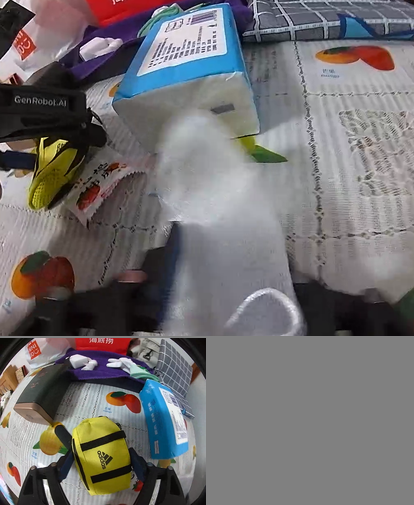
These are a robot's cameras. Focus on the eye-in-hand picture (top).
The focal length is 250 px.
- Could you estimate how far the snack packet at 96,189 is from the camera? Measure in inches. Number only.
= 6.7
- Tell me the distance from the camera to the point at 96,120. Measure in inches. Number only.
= 10.3
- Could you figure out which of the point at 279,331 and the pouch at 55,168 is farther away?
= pouch at 55,168
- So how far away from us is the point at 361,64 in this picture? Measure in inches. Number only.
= 7.6
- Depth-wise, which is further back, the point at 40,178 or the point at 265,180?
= point at 40,178
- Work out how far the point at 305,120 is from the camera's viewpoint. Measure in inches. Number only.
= 6.7
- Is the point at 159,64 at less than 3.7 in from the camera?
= no
